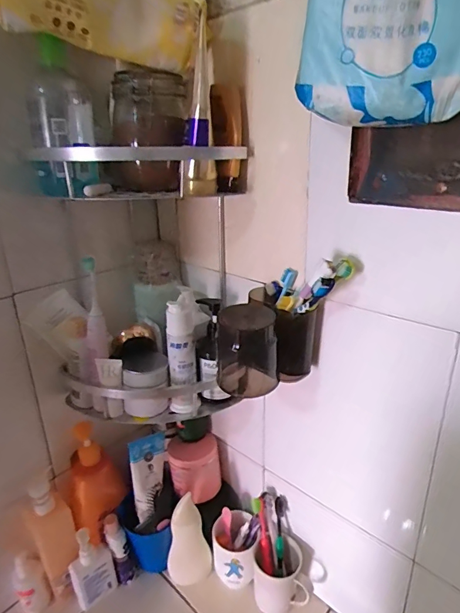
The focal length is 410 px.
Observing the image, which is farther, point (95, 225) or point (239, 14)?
point (95, 225)

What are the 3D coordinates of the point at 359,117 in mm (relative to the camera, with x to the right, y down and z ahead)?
(114, -166, 358)

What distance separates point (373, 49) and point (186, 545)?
74.7cm

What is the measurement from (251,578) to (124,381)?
1.348 ft

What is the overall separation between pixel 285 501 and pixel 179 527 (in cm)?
18.1

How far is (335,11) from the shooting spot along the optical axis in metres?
0.322

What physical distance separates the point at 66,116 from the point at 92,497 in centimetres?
57.4

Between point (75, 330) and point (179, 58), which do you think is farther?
point (75, 330)

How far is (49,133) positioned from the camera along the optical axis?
442 mm

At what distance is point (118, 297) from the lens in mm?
669

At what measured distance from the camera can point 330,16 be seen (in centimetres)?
32.6

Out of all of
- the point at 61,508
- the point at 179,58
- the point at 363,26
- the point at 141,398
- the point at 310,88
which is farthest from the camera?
the point at 61,508

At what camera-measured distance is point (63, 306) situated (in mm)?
593

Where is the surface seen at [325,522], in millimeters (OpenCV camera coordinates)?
(154, 348, 656)

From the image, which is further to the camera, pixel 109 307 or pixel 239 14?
pixel 109 307

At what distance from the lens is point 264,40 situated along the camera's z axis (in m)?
0.441

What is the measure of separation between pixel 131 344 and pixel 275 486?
35.2 centimetres

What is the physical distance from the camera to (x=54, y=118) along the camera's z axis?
44.3 centimetres

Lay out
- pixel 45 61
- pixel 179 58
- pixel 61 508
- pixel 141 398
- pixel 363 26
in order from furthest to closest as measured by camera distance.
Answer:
pixel 61 508
pixel 141 398
pixel 179 58
pixel 45 61
pixel 363 26

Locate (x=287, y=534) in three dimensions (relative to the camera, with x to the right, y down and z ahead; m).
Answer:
(0.097, 0.383, 0.683)

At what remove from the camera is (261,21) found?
0.431 meters

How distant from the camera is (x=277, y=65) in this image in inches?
17.66

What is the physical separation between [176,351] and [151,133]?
0.286 m
